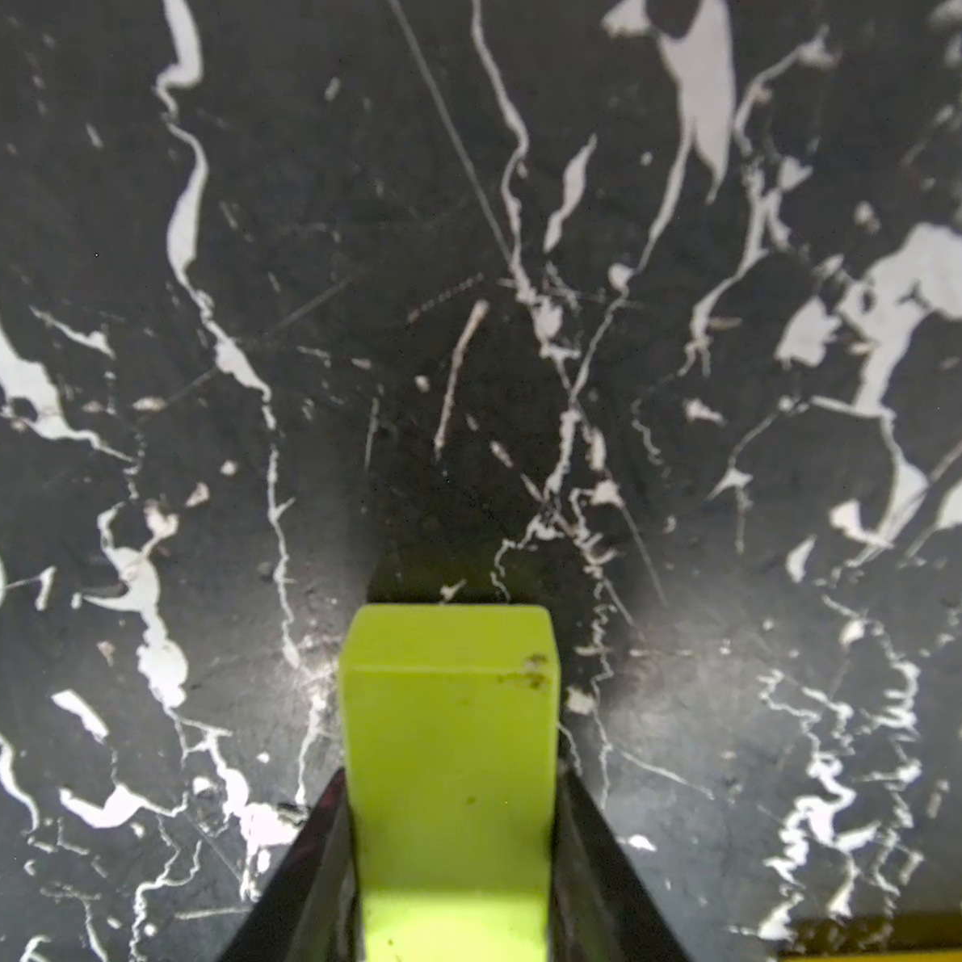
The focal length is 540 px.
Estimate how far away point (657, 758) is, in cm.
9.3
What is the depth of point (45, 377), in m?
0.08
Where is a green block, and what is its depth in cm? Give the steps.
Pixel: (451, 677)
Endpoints: (347, 783), (554, 783)
Size in the image = 554 - 347 = 207 px
True size ≈ 2.8 cm
Distance from the camera = focal length · true size / size in the image = 540 · 2.8 / 207 = 7.3 cm
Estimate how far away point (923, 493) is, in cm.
7.7
